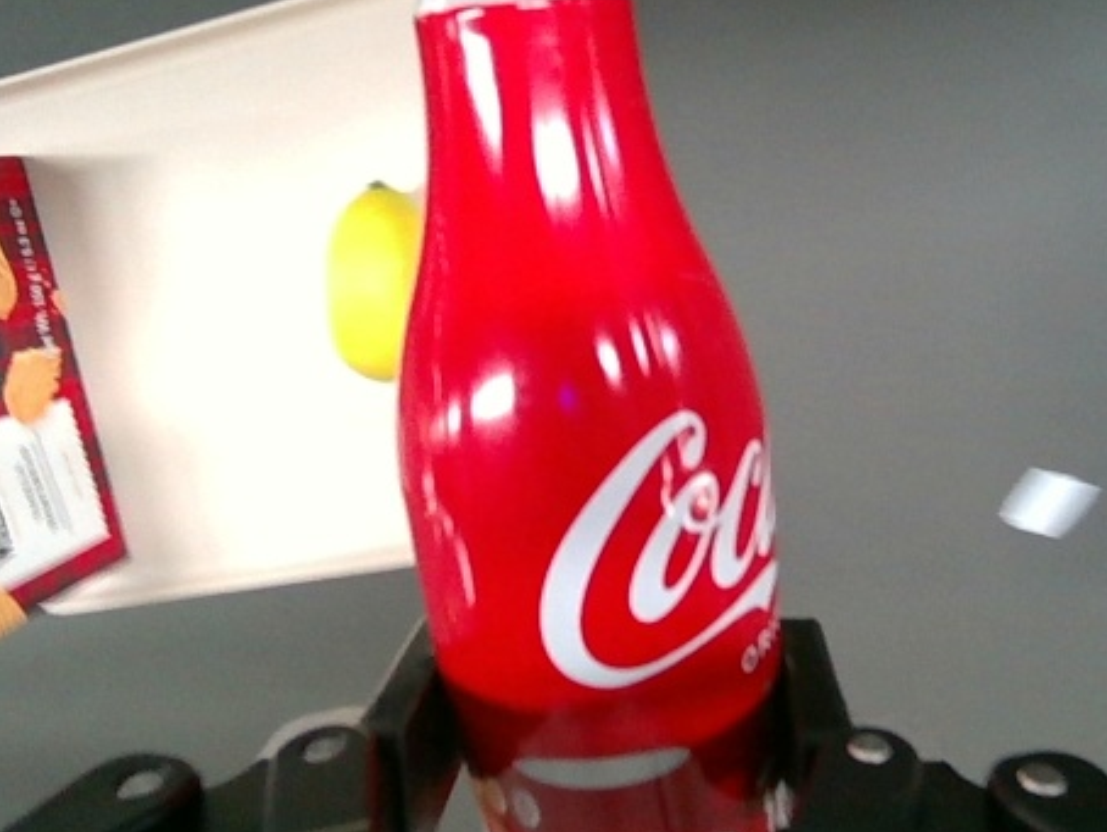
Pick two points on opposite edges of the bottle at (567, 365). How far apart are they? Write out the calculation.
Physical size ≈ 4.6 cm
Edges: (400, 382), (745, 349)
Size in pixels = √((745 - 400)² + (382 - 349)²) = 347 px
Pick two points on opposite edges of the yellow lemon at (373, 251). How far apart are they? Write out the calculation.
Physical size ≈ 7.8 cm
Edges: (354, 368), (385, 183)
Size in pixels = √((385 - 354)² + (368 - 183)²) = 188 px
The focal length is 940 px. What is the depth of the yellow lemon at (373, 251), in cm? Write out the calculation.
Distance from the camera = focal length · physical size / size in pixels = 940 · 7.8 / 188 = 39.0 cm
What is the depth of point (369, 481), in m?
0.445
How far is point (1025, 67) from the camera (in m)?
0.371
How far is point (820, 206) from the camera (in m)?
0.393
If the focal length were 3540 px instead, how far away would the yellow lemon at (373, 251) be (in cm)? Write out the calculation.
Distance from the camera = focal length · physical size / size in pixels = 3540 · 7.8 / 188 = 146.9 cm
